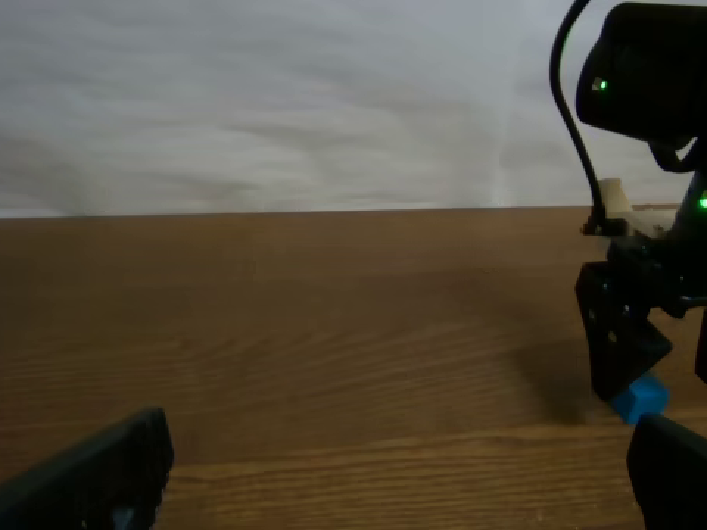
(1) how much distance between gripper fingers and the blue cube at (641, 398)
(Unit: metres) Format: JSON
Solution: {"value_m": 0.296}
